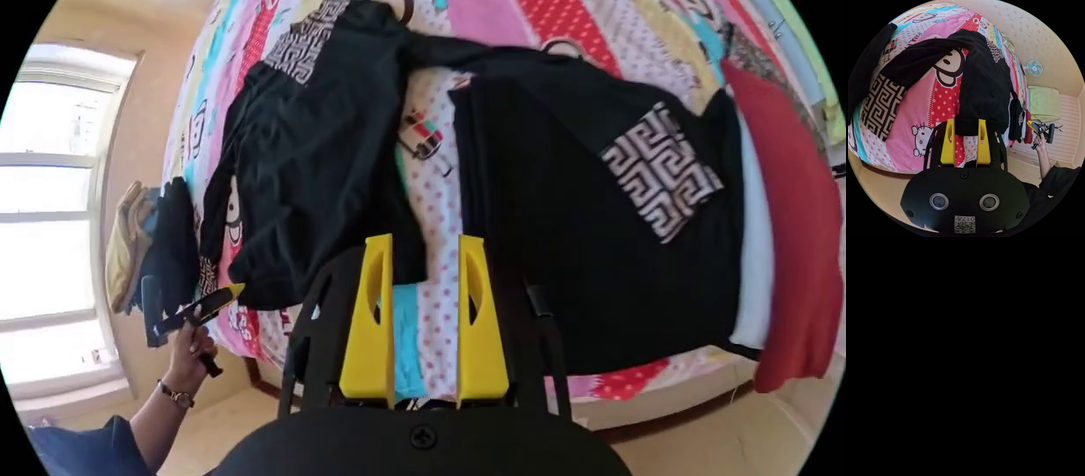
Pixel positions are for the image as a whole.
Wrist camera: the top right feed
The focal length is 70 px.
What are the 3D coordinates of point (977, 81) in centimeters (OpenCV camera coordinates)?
(3.4, -13.8, 22.1)

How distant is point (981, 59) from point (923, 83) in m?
0.252

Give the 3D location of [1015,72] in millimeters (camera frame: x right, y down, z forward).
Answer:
(562, -571, 570)

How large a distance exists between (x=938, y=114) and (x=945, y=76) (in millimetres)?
108

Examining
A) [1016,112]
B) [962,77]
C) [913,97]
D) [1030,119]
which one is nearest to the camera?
[913,97]

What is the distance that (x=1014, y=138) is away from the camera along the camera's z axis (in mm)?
464

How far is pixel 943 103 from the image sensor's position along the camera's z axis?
0.566 ft

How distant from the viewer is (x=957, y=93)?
7.57 inches

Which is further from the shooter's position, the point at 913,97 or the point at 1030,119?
the point at 1030,119

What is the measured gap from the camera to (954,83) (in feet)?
0.600

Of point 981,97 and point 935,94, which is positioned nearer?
point 935,94

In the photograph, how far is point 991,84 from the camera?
254 mm

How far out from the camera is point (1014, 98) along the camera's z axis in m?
0.472

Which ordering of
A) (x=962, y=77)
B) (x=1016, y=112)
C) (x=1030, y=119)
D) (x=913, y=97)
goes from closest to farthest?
1. (x=913, y=97)
2. (x=962, y=77)
3. (x=1016, y=112)
4. (x=1030, y=119)

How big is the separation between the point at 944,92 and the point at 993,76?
0.225m

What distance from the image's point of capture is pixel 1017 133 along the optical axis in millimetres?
473

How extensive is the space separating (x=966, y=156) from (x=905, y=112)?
0.741ft

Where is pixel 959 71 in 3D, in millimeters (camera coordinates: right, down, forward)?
(-27, -156, 187)

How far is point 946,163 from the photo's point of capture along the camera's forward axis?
0.060 m

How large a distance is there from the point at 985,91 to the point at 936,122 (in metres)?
0.198

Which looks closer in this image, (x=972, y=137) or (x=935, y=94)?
(x=935, y=94)

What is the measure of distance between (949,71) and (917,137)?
0.199 meters

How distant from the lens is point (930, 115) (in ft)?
0.512
